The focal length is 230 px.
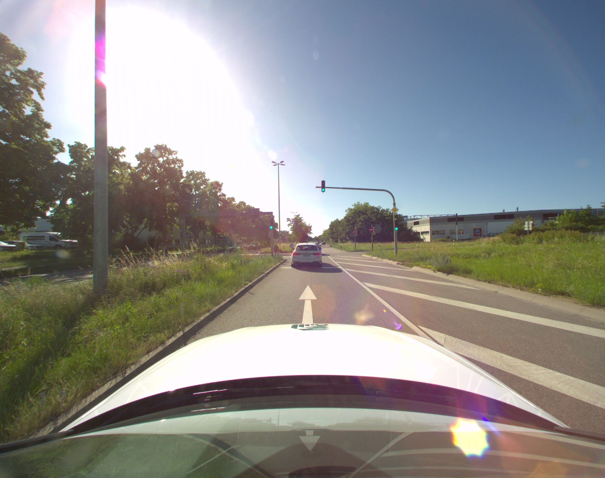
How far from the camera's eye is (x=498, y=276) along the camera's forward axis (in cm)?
759

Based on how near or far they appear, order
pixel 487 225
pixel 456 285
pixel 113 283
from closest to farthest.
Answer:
pixel 113 283 → pixel 456 285 → pixel 487 225

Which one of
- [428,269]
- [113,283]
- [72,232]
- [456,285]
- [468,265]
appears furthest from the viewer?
[72,232]

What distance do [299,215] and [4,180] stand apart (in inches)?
2470

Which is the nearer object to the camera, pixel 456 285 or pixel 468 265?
pixel 456 285

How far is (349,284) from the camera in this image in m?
8.01

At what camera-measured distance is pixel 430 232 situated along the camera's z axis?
70.4m

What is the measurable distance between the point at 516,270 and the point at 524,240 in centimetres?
1436

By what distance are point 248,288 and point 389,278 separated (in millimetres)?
5630

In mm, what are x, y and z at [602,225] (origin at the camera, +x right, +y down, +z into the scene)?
(52409, -2187, 40095)

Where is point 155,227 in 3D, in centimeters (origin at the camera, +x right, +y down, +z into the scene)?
(-2297, -156, 3431)

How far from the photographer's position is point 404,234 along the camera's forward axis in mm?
68828

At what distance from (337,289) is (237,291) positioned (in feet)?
9.81

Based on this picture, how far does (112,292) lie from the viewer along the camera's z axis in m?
5.05

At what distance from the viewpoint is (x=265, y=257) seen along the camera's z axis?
611 inches

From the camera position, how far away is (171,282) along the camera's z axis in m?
6.18

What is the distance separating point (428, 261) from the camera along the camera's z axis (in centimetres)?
1171

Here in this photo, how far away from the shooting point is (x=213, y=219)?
46515 mm

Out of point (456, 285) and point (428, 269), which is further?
point (428, 269)

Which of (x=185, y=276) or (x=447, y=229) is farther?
(x=447, y=229)

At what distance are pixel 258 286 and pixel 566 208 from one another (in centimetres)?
6658

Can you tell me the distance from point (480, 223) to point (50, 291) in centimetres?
8037

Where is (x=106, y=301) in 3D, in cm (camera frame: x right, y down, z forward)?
(-399, 126, 450)
